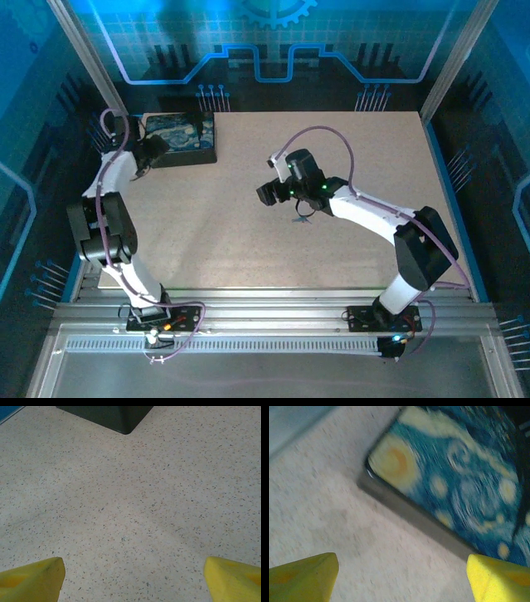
You point straight at the box at (452, 483) after moving 0.051 m to the right and 0.018 m up.
Seen from the camera, the box at (452, 483) lies at a depth of 0.161 m.
